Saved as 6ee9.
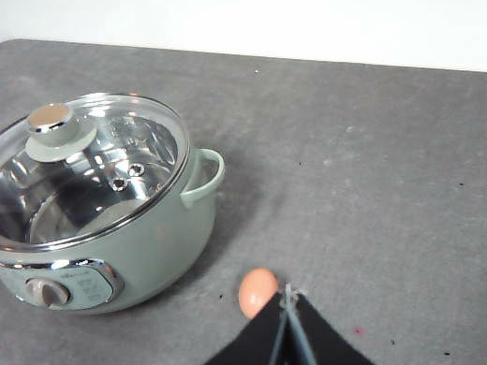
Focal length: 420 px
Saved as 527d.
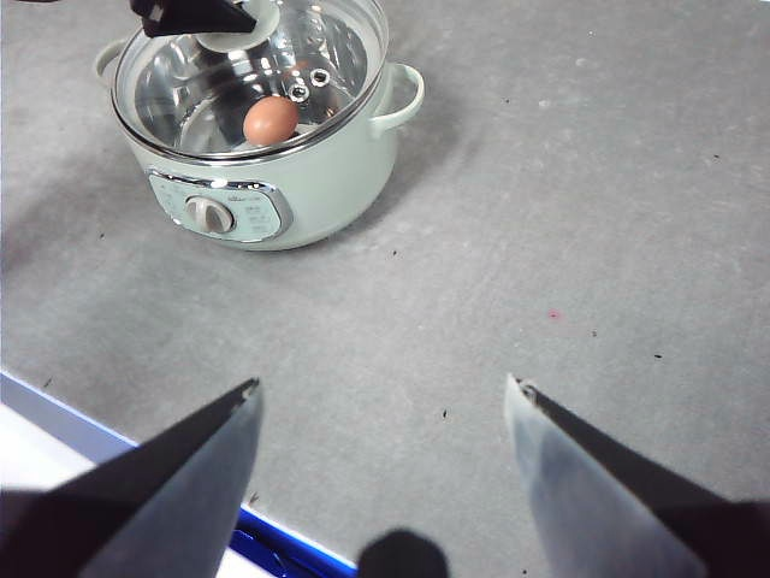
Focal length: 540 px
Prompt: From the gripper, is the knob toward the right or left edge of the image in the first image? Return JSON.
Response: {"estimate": "left"}

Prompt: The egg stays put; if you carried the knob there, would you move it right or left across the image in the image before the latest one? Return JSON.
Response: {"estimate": "right"}

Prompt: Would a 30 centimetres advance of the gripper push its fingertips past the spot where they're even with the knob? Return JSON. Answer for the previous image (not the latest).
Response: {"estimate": true}

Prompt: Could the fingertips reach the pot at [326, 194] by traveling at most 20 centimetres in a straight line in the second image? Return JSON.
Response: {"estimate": false}

